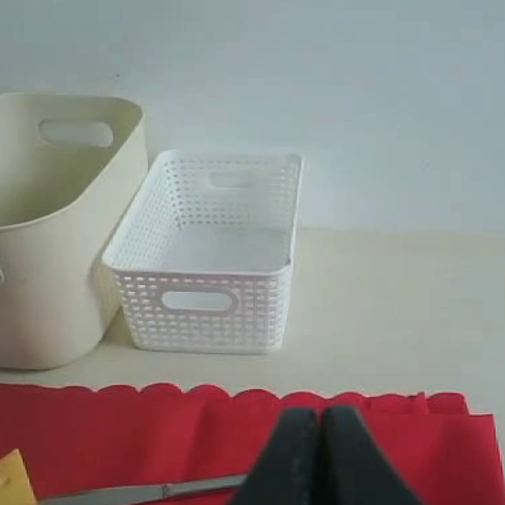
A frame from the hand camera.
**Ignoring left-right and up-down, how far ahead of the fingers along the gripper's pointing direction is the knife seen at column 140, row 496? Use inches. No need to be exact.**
Around 10 in forward.

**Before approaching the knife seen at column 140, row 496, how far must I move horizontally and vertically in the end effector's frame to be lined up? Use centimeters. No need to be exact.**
It's 11 cm to the left and 22 cm down.

